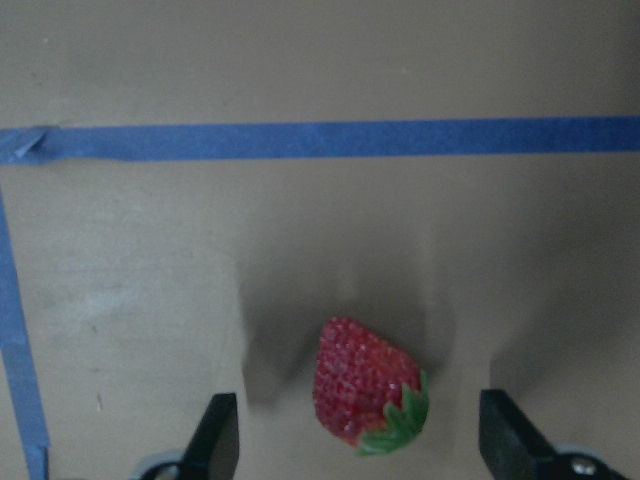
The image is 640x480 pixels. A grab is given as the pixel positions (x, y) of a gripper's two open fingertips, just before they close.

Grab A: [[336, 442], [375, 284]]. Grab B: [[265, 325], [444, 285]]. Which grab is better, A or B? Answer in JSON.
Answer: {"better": "A", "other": "slips"}

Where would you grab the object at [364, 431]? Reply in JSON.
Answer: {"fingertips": [[278, 382], [452, 354]]}

